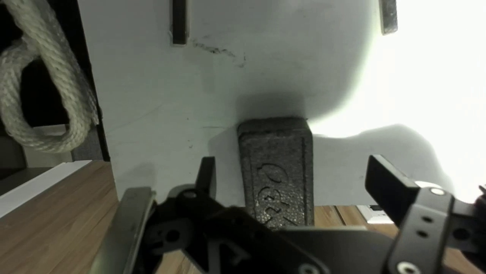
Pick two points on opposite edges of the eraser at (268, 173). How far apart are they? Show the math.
Real span: about 4.5 cm
Opposite edges: (242, 176), (313, 169)
Span in pixels = sqrt((313 - 242)^2 + (176 - 169)^2) = 71 px
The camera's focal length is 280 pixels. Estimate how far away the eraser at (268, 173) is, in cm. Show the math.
Depth = focal length * real span / span in pixels = 280 * 4.5 / 71 = 17.7 cm
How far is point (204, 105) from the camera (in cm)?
21.1
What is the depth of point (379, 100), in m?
0.198
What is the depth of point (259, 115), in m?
0.208
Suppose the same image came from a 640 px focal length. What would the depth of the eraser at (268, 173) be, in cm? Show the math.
Depth = focal length * real span / span in pixels = 640 * 4.5 / 71 = 40.6 cm
